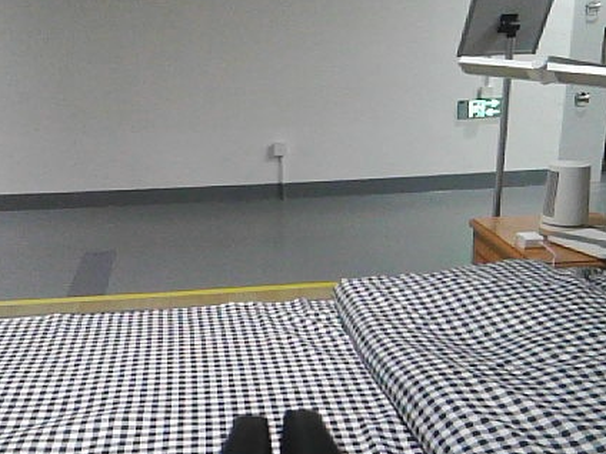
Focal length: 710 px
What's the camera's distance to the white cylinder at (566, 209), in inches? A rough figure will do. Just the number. 78
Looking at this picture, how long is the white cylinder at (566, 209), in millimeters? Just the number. 181
